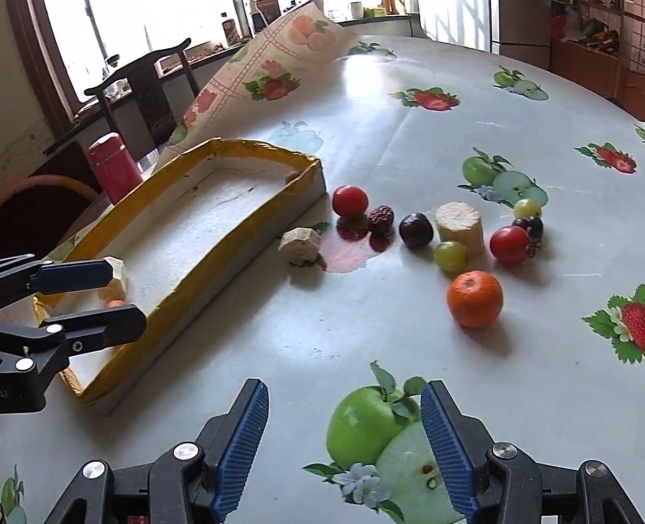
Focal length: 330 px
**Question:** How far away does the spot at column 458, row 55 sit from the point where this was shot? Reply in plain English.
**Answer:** Depth: 45.4 cm.

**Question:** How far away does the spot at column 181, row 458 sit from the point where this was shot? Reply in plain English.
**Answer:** Depth: 6.8 cm.

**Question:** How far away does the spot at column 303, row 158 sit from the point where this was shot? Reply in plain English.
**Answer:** Depth: 33.0 cm.

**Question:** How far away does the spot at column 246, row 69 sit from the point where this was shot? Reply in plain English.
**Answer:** Depth: 49.3 cm.

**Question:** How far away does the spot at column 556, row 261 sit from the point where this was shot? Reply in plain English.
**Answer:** Depth: 21.1 cm.

